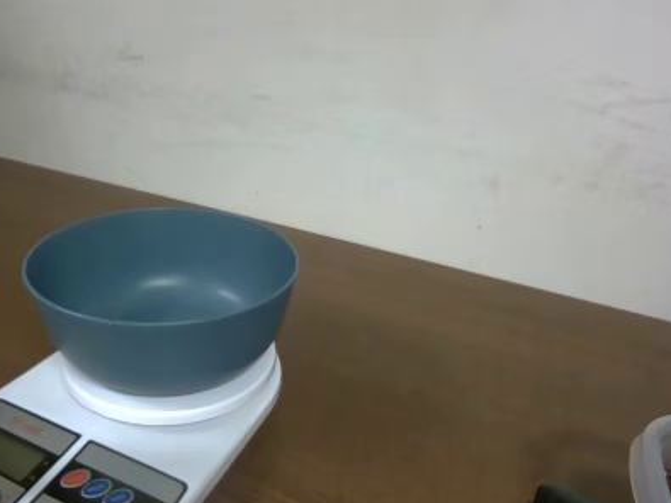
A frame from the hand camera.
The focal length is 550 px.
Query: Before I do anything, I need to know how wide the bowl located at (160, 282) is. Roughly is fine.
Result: 5 inches
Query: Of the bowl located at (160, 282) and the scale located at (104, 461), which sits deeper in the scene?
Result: the bowl
